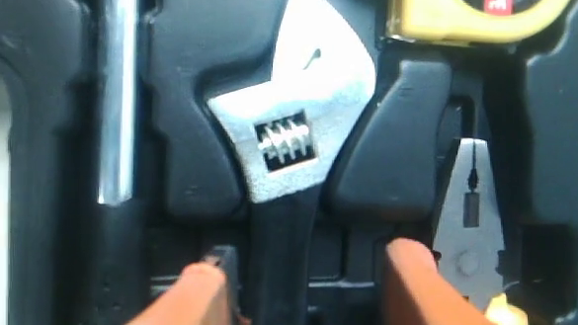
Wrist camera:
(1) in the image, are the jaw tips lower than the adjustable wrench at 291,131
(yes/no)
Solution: Yes
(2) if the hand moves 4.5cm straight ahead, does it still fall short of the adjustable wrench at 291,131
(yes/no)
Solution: No
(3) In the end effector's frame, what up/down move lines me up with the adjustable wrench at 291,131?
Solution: 2.7cm up
